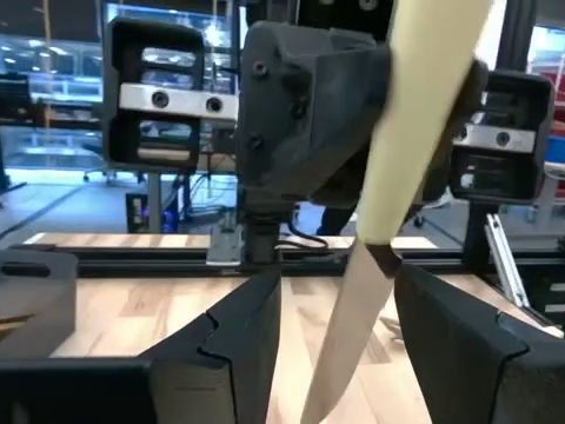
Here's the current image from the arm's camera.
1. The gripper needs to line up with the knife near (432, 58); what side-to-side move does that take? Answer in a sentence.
The horizontal offset in the image from the tool tip to the knife near (432, 58) is 0.6in right.
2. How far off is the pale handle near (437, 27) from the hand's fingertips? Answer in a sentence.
The Euclidean distance from the gripper fingertips to the pale handle near (437, 27) is 2.7in.
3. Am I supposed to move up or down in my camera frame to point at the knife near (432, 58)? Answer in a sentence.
To point right at the knife near (432, 58), the image-frame shift for the gripper is up.
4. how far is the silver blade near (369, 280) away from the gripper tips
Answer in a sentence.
Distance from the claw tips to the silver blade near (369, 280) is estimated at 0.4in.
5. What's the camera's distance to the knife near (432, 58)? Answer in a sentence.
The camera is separated from the knife near (432, 58) by 2.8in.
